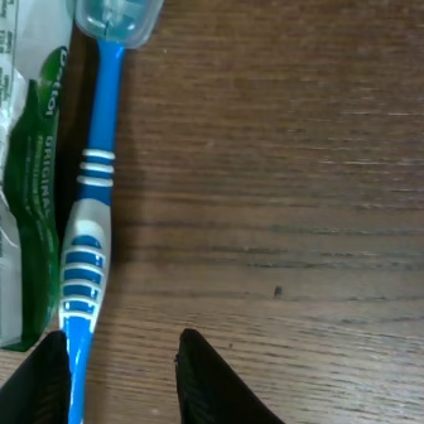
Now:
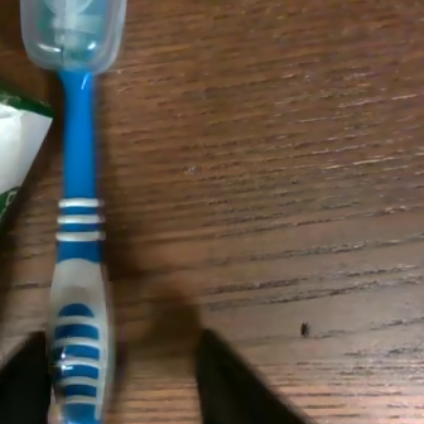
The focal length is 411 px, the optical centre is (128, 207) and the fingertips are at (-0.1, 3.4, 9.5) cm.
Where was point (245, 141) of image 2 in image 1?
[260, 129]
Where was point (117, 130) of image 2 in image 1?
[153, 100]
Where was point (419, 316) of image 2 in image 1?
[372, 295]
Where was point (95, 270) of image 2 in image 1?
[106, 211]
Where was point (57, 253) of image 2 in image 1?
[76, 192]
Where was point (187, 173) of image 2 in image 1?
[206, 147]
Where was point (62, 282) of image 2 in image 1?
[77, 217]
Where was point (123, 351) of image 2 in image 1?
[123, 286]
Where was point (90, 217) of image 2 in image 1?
[107, 167]
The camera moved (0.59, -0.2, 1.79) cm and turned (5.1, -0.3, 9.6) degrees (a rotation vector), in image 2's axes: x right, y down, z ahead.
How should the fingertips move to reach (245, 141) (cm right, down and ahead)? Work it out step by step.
Match in image 1: (260, 129)
Lens distortion: small
With the camera's turn undone = (260, 129) rotated by (-5.1, 0.3, -9.6) degrees = (249, 145)
Shift in x = 249 − 245 = 4 px, too small to triangulate
Estimated depth ≈ 9.0 cm
Right of the camera = (x − centre x) × depth / focal length = (245 − 128) × 9.0 / 411 = 2.6 cm
Down from the camera = (y − centre y) × depth / focal length = (141 − 207) × 9.0 / 411 = -1.4 cm
From the fingertips = (right, down, depth) − fingertips = (2.6, -1.4, 9.0) − (-0.1, 3.4, 9.5) = (2.7, -4.8, -0.5) cm
Between the fingers? no
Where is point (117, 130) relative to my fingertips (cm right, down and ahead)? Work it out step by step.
Match in image 1: (153, 100)
Lens distortion: small
With the camera's turn undone = (153, 100) rotated by (-5.1, 0.3, -9.6) degrees = (140, 135)
Shift in x = 140 − 117 = 23 px
Pixels from centre = 140 − 128 = 12 px
Depth = (focal length × move right − pixels from centre × move ahead) / shift = (411 × 0.59 − 12 × 1.79) / 23 = (242.49 − 21.48) / 23 = 221.01 / 23 = 9.6 cm
Right of the camera = (x − centre x) × depth / focal length = (117 − 128) × 9.6 / 411 = -0.3 cm
Down from the camera = (y − centre y) × depth / focal length = (130 − 207) × 9.6 / 411 = -1.8 cm
From the fingertips = (right, down, depth) − fingertips = (-0.3, -1.8, 9.6) − (-0.1, 3.4, 9.5) = (-0.2, -5.2, 0.1) cm
Between the fingers? no
